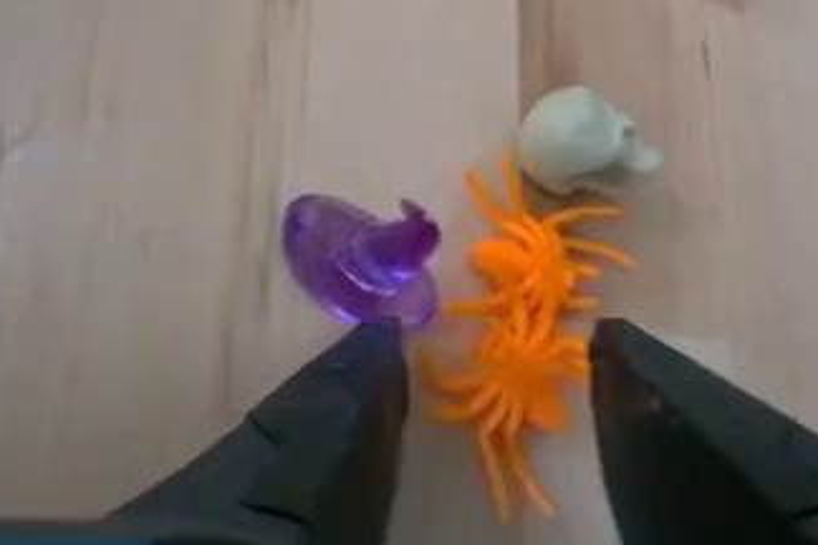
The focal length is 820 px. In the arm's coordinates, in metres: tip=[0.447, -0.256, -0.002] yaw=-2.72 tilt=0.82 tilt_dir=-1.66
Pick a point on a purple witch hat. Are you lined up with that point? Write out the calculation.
Purple witch hat: pixel (364, 253)
Going straight down, the gripper lands at: (474, 369)
Error right in the picture ≈ -0.019 m
Error up in the picture ≈ 0.013 m
Picture right, in the arm's axes = (cos(yaw), sin(yaw)) = (cos(-2.72), sin(-2.72)) = (-0.912, -0.409)
Picture up, in the arm's axes = (-sin(yaw), cos(yaw)) = (0.409, -0.912)
Move = error right · picture right + error up · picture up = -0.019 · (-0.912, -0.409) + 0.013 · (0.409, -0.912) = (0.023, -0.004) m
New position = tip + move = (0.447, -0.256) + (0.023, -0.004) = (0.470, -0.260) m
Distance to move = √(0.023² + (-0.004)²) = 0.023 m
Lined up (within 0.02 m)? 0.023 ≥ 0.02, so no
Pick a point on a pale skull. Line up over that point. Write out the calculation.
Pale skull: pixel (579, 137)
Going straight down, the gripper lands at: (474, 369)
Error right in the picture ≈ 0.012 m
Error up in the picture ≈ 0.033 m
Picture right, in the arm's axes = (cos(yaw), sin(yaw)) = (cos(-2.72), sin(-2.72)) = (-0.912, -0.409)
Picture up, in the arm's axes = (-sin(yaw), cos(yaw)) = (0.409, -0.912)
Move = error right · picture right + error up · picture up = 0.012 · (-0.912, -0.409) + 0.033 · (0.409, -0.912) = (0.003, -0.035) m
New position = tip + move = (0.447, -0.256) + (0.003, -0.035) = (0.450, -0.291) m
Distance to move = √(0.003² + (-0.035)²) = 0.035 m
Lined up to begin with (within 0.02 m)? 0.035 ≥ 0.02, so no
